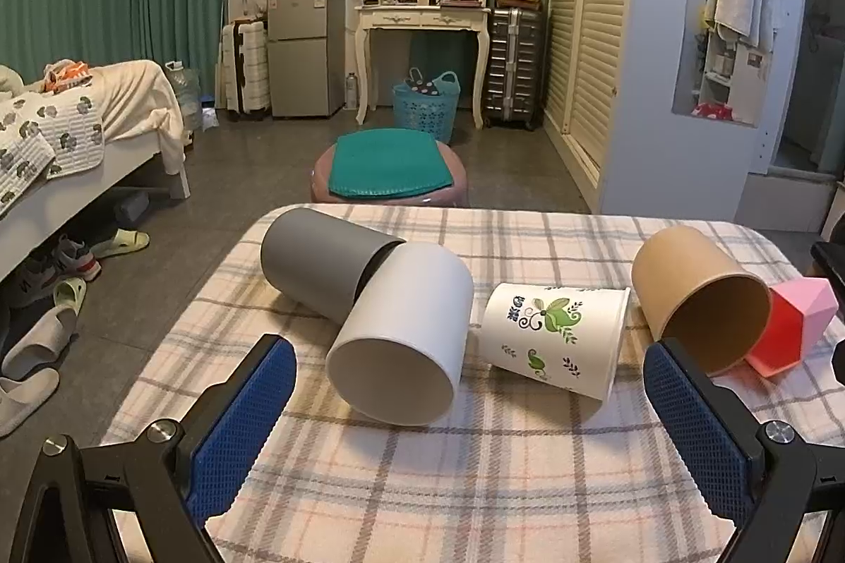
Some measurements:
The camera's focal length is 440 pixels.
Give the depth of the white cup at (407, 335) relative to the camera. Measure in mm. approximately 201 mm
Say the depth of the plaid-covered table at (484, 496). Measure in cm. approximately 18.8 cm
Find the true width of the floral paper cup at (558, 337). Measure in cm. approximately 5.6 cm
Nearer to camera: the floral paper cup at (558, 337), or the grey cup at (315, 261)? the floral paper cup
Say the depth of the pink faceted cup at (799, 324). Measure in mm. approximately 226 mm
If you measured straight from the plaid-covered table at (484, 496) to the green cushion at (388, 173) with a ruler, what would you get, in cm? approximately 52.6 cm
